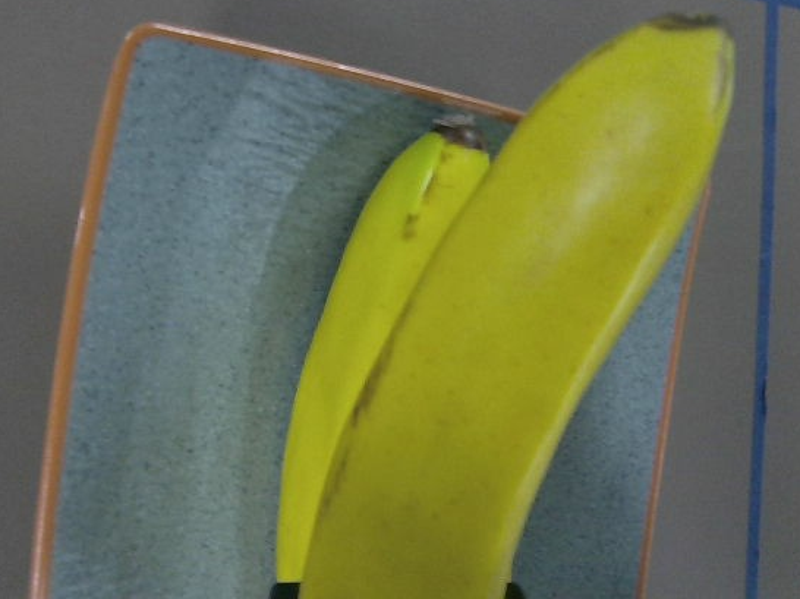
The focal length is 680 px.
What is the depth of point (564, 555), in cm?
21.3
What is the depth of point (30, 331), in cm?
21.2
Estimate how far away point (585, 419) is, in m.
0.214
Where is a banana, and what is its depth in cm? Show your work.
Pixel: (531, 287)
Endpoints: (427, 268), (605, 356)
Size in the image = √((605 − 427)² + (356 − 268)²) = 199 px
Physical size ≈ 3.4 cm
Distance from the camera = focal length × physical size ÷ size in the image = 680 × 3.4 ÷ 199 = 11.6 cm
